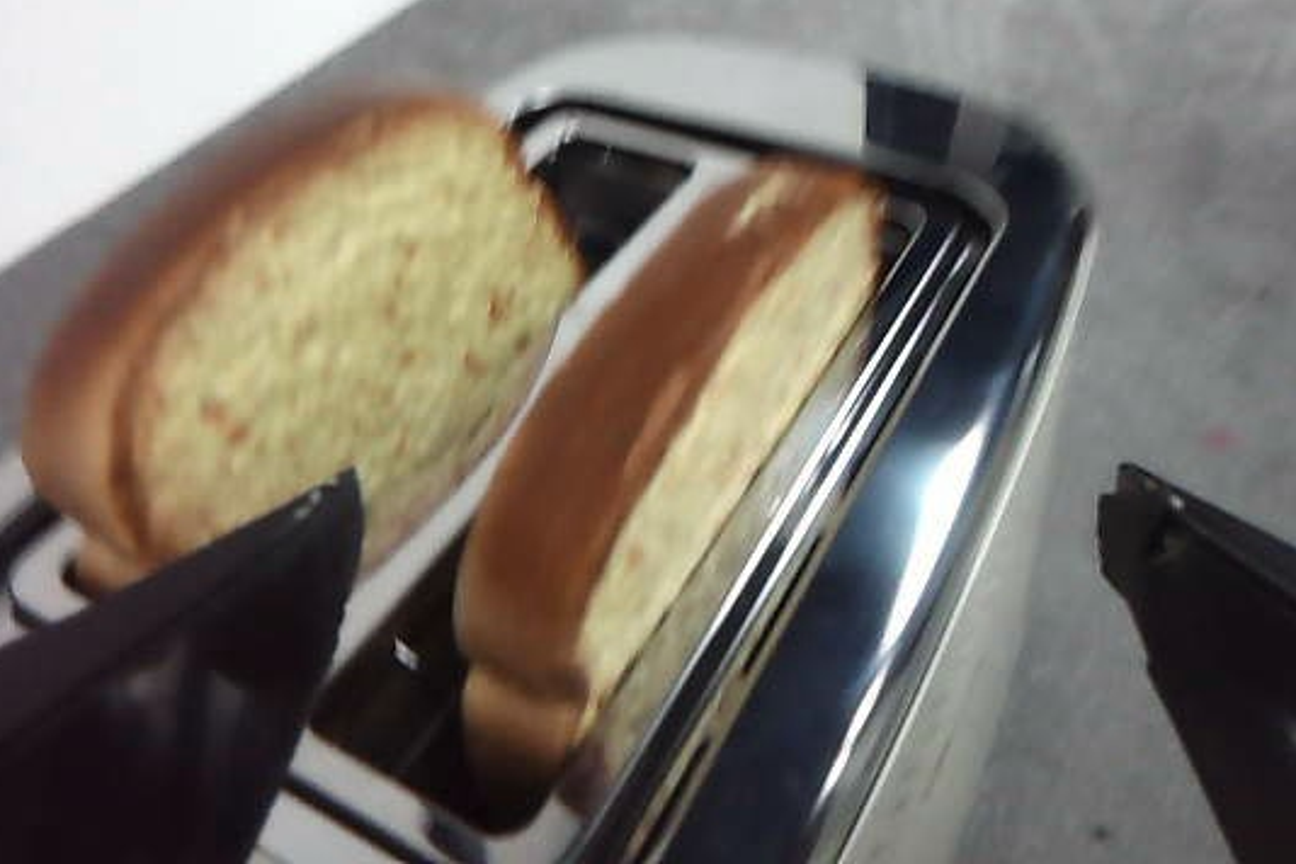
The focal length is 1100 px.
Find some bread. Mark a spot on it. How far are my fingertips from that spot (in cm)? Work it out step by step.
Where the fingertips would meet: pixel (737, 505), depth ≈ 13.3 cm
Bread: pixel (345, 299), depth ≈ 19.1 cm
Forward = object depth - fingertip depth = 19.1 - 13.3 = 5.8 cm
Right of the fingertips ≈ -6.8 cm
Down from the fingertips ≈ -2.4 cm
Distance = √(forward² + right² + down²) = √(5.8² + (-6.8)² + (-2.4)²) = 9.3 cm
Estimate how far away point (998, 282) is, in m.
0.21
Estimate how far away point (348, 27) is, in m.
0.71
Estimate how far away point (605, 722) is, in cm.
15.0
